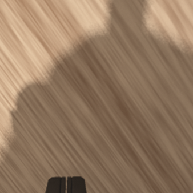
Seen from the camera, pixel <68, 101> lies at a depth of 12.6cm.
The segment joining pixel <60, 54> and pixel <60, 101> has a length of 2.3cm.
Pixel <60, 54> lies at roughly 11.8cm from the camera.
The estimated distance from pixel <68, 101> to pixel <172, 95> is 4.6cm.
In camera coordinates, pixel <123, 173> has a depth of 13.3cm.
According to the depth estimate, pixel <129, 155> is 12.8cm from the camera.
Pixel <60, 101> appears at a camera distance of 12.7cm.
